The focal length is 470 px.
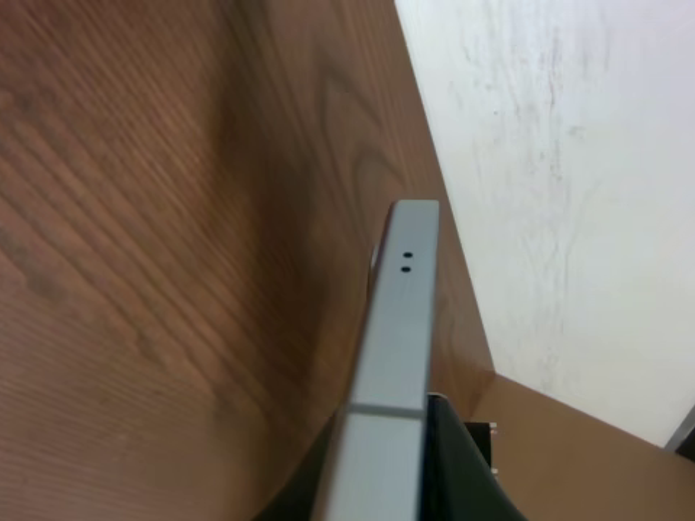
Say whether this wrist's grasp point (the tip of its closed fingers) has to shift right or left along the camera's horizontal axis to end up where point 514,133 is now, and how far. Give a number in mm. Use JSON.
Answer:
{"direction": "right", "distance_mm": 158}

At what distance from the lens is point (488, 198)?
55.6 centimetres

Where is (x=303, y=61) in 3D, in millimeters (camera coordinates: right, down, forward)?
(-32, -148, 353)

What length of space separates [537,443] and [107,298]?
90.2 centimetres

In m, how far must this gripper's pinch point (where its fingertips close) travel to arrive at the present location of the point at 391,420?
0.024

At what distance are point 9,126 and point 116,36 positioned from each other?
0.070m

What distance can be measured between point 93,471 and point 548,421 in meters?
0.875

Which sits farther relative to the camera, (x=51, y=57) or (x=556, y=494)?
(x=556, y=494)

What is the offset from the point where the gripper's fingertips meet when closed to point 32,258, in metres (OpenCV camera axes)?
(-0.173, -0.035, 0.166)

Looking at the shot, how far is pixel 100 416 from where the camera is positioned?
324 mm

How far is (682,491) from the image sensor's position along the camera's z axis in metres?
0.801

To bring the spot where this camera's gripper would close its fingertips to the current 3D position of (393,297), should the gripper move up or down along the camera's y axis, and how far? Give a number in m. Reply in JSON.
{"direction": "up", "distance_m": 0.027}

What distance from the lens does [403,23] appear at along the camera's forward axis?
0.420m

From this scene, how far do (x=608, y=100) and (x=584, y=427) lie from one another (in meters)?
0.778

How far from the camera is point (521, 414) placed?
38.44 inches

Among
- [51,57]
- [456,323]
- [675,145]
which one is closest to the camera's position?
[51,57]

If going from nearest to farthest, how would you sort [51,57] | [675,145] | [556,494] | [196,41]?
[51,57] → [196,41] → [675,145] → [556,494]

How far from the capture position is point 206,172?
1.060ft

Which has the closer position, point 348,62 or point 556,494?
point 348,62

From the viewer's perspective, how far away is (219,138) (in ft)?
1.056

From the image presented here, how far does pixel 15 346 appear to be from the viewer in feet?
0.884

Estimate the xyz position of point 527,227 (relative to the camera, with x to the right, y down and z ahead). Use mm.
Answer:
(219, -40, 556)

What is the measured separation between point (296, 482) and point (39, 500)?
0.331 meters

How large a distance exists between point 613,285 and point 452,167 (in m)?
0.243

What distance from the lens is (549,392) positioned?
0.957m

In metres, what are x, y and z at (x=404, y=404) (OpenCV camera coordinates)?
(0.009, 0.023, 0.075)

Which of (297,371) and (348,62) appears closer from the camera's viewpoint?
(348,62)
